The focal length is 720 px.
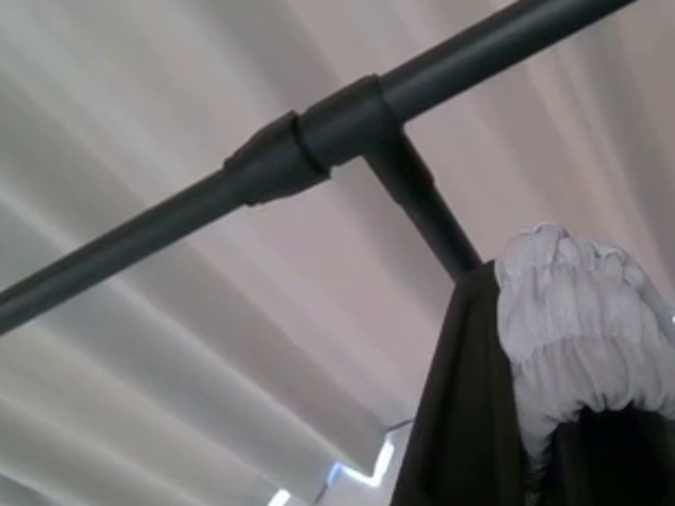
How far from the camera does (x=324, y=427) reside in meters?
1.58

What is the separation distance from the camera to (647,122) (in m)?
1.15

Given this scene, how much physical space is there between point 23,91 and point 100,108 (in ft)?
0.32

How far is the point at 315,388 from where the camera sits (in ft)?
5.11

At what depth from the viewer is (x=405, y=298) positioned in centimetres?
138.5

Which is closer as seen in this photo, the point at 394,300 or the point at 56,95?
the point at 56,95

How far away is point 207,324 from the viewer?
138.2 cm

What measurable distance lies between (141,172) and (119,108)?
119 mm

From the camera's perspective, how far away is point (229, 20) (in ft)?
3.32

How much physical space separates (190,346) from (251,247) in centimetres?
24.1

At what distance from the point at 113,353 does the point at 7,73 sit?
53.5 cm

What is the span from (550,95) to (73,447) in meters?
1.16

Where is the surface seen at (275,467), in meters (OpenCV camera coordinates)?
(-0.134, 0.487, 1.631)

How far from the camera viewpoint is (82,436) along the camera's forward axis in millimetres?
1509

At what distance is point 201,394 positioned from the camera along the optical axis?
1.48m

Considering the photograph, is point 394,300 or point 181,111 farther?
point 394,300

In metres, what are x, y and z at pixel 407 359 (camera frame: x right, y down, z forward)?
(0.155, 0.230, 1.524)

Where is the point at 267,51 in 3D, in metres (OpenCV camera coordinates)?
(-0.093, -0.285, 1.068)

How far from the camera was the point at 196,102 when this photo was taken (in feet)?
3.66

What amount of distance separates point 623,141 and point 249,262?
69.3 cm
